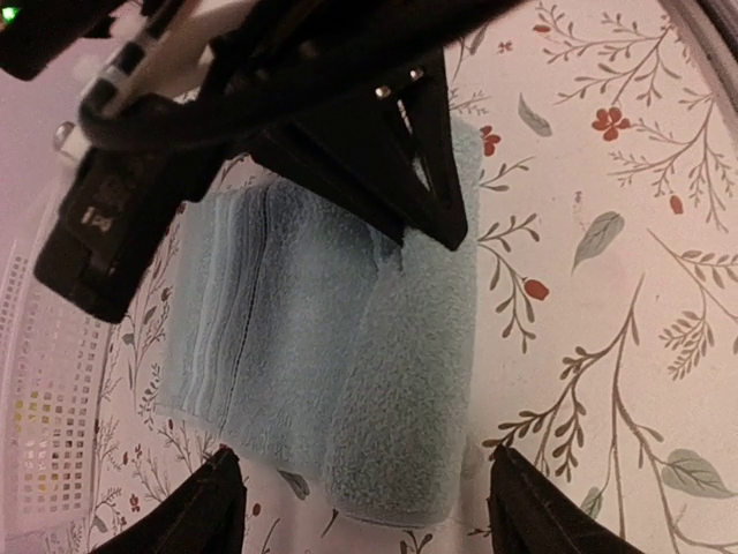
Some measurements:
Q1. To centre the white perforated plastic basket @ <52, 345> in the photo, should the white perforated plastic basket @ <52, 345> be slid right or left, as seen from the camera?
Options: left | right
A1. right

Q2. When the white perforated plastic basket @ <52, 345> is dragged toward the photo's centre, which side of it leads, right or left?
Options: left | right
A2. right

